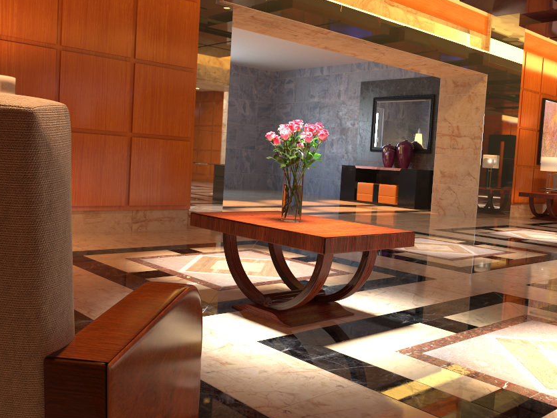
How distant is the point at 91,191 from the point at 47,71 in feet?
4.20

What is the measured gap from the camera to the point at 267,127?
1743cm

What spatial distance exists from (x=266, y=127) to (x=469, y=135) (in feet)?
24.1

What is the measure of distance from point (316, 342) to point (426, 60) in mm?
8097

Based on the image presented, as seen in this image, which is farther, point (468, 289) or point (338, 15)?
point (338, 15)

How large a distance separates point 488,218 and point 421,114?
312 centimetres

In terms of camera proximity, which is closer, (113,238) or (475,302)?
(475,302)

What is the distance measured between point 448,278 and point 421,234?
128 inches

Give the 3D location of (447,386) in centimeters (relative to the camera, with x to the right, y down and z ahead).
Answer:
(70, 73, 243)

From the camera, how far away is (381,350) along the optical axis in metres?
2.87

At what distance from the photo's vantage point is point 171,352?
47.6 inches

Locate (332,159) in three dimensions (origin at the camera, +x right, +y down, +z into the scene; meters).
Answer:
(1.44, -1.30, 15.59)

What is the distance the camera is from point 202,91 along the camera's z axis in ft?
23.1

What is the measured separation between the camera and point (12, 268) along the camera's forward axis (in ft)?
2.89

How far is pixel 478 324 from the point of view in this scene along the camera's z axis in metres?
3.44

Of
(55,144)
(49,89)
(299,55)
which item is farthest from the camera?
(299,55)

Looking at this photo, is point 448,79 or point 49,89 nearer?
point 49,89

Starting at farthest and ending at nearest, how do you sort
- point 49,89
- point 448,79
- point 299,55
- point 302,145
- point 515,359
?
point 299,55 > point 448,79 > point 49,89 > point 302,145 > point 515,359

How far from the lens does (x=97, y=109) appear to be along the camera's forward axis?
6189 mm

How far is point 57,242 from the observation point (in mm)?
903

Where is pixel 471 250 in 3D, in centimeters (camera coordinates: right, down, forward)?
(220, 47, 669)

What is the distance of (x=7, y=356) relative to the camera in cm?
91

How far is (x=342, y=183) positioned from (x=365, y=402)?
12167 mm
